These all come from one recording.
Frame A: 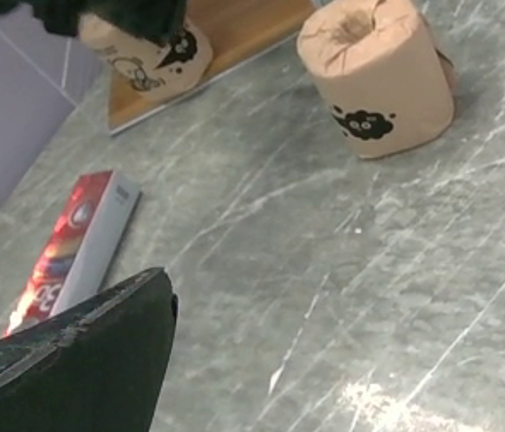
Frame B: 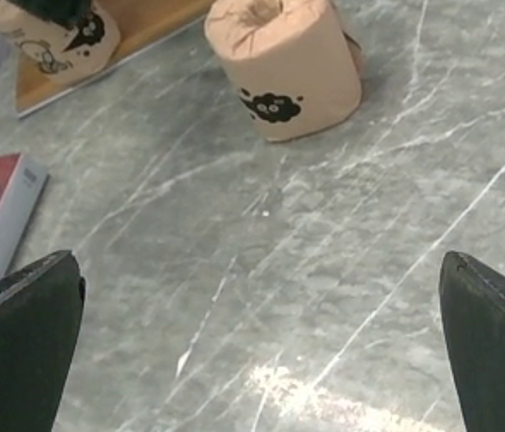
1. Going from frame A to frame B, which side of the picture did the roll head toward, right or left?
left
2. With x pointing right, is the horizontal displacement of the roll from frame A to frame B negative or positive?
negative
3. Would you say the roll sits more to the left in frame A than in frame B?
no
